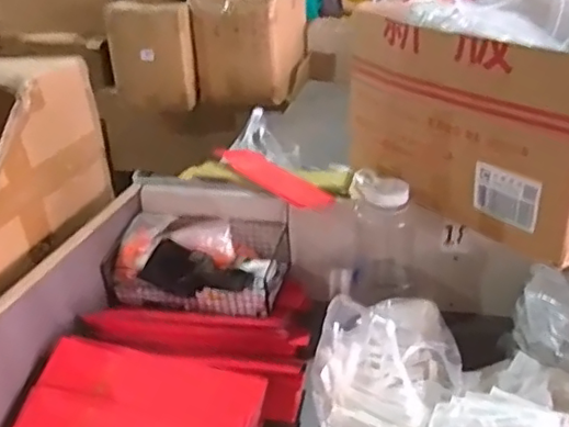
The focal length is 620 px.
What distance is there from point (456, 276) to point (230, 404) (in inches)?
18.54

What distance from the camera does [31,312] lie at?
84.4cm

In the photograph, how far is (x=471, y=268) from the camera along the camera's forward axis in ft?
3.399

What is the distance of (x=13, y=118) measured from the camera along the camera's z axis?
91.6cm

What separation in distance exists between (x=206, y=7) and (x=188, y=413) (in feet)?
5.096

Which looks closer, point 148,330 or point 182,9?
point 148,330

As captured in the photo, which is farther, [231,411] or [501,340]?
[501,340]

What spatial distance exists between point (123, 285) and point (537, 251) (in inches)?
25.22

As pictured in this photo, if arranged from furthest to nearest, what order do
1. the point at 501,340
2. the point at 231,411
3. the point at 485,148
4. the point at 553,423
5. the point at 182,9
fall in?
the point at 182,9, the point at 501,340, the point at 485,148, the point at 231,411, the point at 553,423

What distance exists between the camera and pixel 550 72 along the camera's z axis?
0.736m

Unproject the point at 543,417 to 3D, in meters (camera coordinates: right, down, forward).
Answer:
(0.282, 0.222, 0.651)

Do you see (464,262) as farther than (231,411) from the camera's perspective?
Yes

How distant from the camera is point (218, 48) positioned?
209.9cm

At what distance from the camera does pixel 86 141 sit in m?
1.073

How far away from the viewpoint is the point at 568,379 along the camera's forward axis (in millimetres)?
780

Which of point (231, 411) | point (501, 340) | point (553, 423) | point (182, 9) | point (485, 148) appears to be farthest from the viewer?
point (182, 9)

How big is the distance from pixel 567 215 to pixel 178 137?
66.68 inches

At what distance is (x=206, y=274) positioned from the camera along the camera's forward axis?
994 millimetres

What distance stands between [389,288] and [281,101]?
1.246m

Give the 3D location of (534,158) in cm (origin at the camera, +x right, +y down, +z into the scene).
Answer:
(33.2, -7.3, 80.0)

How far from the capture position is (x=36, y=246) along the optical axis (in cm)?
96.4

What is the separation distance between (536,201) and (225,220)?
52.2cm

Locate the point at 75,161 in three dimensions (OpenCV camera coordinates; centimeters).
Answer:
(-33.4, -8.3, 104.7)
